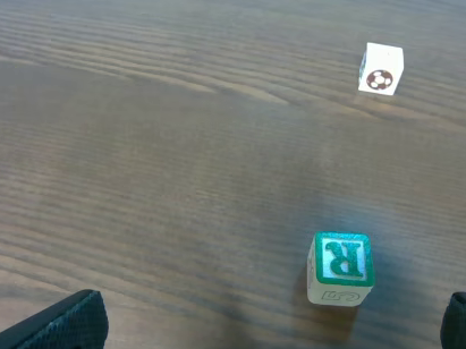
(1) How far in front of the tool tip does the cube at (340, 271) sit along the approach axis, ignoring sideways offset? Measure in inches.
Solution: 3.1
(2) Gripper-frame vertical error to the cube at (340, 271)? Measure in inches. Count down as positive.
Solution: 2.0
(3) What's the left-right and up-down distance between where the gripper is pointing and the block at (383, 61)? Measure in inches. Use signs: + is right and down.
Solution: [3.6, -1.1]
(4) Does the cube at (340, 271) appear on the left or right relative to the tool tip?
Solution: right
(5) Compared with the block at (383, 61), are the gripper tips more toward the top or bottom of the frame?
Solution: bottom
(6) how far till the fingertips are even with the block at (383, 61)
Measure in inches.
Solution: 9.5
